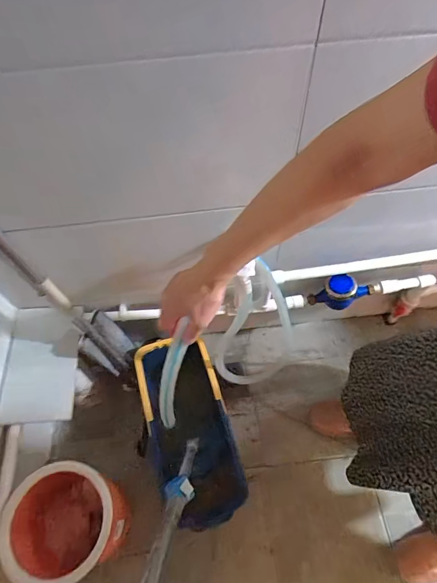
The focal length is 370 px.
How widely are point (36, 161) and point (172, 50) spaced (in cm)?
29.2

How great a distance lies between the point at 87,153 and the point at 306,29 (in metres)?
0.375

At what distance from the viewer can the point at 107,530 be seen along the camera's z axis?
77.8cm

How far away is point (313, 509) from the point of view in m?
0.981

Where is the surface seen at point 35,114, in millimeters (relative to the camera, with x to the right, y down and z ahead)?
(-264, -255, 538)

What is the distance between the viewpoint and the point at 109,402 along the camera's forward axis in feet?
3.627

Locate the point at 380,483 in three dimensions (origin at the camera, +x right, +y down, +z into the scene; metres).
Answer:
(0.317, 0.375, 0.728)

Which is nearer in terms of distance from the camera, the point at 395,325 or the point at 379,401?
the point at 379,401

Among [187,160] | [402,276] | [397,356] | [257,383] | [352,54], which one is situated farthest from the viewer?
[257,383]

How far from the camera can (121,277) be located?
91.2 centimetres

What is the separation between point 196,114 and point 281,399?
84.4cm

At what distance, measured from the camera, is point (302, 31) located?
0.506 metres

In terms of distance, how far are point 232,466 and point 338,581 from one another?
357 mm

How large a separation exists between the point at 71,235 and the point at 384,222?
0.724 meters

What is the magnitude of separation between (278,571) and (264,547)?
0.057m

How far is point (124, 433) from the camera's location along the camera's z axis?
3.501 ft

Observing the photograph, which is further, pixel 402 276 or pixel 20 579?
pixel 402 276

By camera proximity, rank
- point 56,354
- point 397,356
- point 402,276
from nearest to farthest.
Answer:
point 397,356
point 56,354
point 402,276

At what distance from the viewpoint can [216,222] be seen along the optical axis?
30.69 inches

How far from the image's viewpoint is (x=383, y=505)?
0.966 metres

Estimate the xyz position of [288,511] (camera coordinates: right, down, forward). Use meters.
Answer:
(0.184, 0.578, 0.981)

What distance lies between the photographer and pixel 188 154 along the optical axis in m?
0.635

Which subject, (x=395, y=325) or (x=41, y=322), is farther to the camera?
(x=395, y=325)
